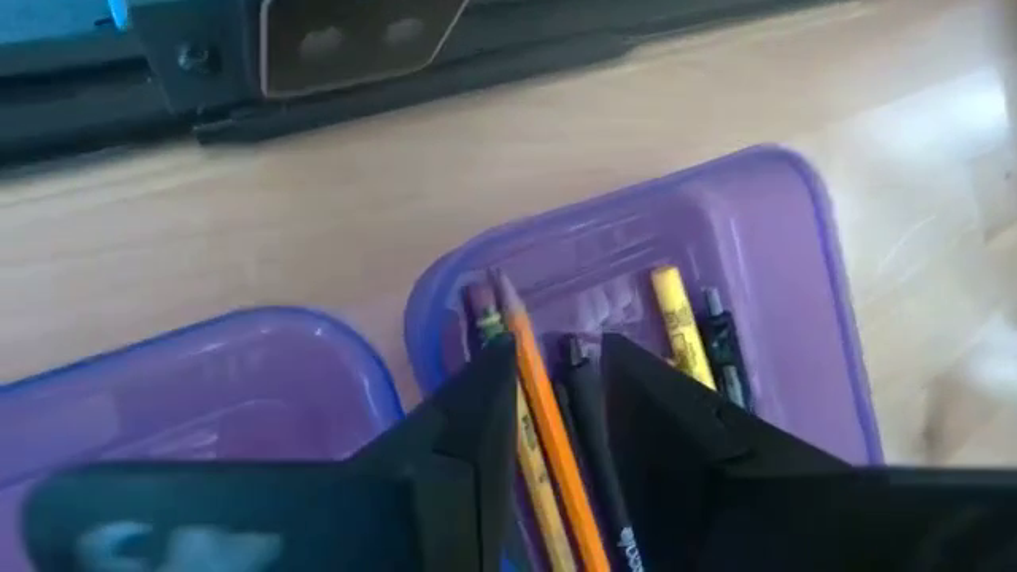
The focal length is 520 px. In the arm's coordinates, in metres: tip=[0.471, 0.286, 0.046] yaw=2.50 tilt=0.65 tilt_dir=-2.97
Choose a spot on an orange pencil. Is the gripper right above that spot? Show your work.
Orange pencil: pixel (510, 304)
Where the gripper would land: (480, 364)
Gap right in the image ≈ 0.007 m
Gap up in the image ≈ 0.017 m
Image right, in the arm's axes = (cos(yaw), sin(yaw)) = (cos(2.50), sin(2.50)) = (-0.801, 0.598)
Image up, in the arm's axes = (-sin(yaw), cos(yaw)) = (-0.598, -0.801)
Move = gap right * image right + gap up * image up = 0.007 * (-0.801, 0.598) + 0.017 * (-0.598, -0.801) = (-0.016, -0.009) m
New position = tip + move = (0.471, 0.286) + (-0.016, -0.009) = (0.455, 0.277) m
Length of the move = sqrt((-0.016)^2 + (-0.009)^2) = 0.018 m
Lined up (within 0.02 m)? 0.018 < 0.02, so yes
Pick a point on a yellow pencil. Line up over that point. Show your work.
Yellow pencil: pixel (672, 299)
Where the gripper would land: (480, 364)
Gap right in the image ≈ 0.065 m
Gap up in the image ≈ 0.020 m
Image right, in the arm's axes = (cos(yaw), sin(yaw)) = (cos(2.50), sin(2.50)) = (-0.801, 0.598)
Image up, in the arm's axes = (-sin(yaw), cos(yaw)) = (-0.598, -0.801)
Move = gap right * image right + gap up * image up = 0.065 * (-0.801, 0.598) + 0.020 * (-0.598, -0.801) = (-0.064, 0.023) m
New position = tip + move = (0.471, 0.286) + (-0.064, 0.023) = (0.407, 0.309) m
Length of the move = sqrt((-0.064)^2 + 0.023^2) = 0.068 m
Lined up already (within 0.02 m)? 0.068 >= 0.02, so no
